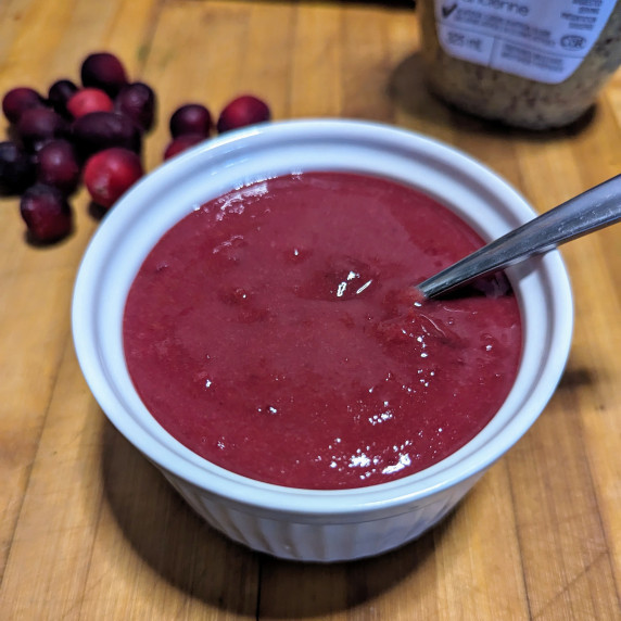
I'd like the distance from the camera to the dark red cranberry at column 105, row 132. (in mm)
=> 276 millimeters
Along the viewing direction, how far away is the spot at pixel column 440, row 433 (mm)?
=> 191 millimeters
How much is the distance from the spot at pixel column 440, row 433 to the dark red cranberry at column 105, row 132 (mm)?
=> 139 millimeters
Find the depth of the spot at pixel column 143, row 68. (in mm)
=> 325 millimeters
What is the true 3D distance from the spot at pixel column 143, row 68 to the spot at pixel column 141, row 8 (mm)?
=> 35 millimeters
